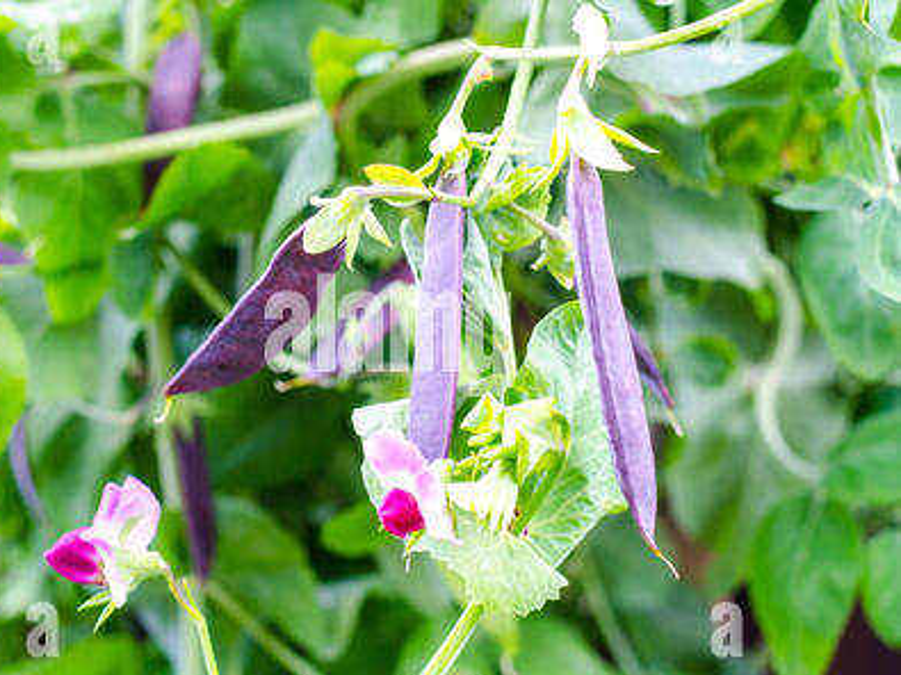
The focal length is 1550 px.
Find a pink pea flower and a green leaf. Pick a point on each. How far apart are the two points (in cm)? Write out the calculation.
Pink pea flower: pixel (112, 541), depth ≈ 28.6 cm
Green leaf: pixel (569, 495), depth ≈ 28.1 cm
Gap in the image plane ≈ 8.4 cm
Depth gap = 28.6 - 28.1 = 0.5 cm
Total distance = sqrt(gap in the image plane^2 + depth gap^2) = sqrt(8.4^2 + 0.5^2) = 8.4 cm
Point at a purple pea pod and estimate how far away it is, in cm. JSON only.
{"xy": [612, 352], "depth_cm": 25.9}
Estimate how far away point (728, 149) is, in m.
0.421
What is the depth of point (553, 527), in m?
0.281
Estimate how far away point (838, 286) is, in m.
0.422
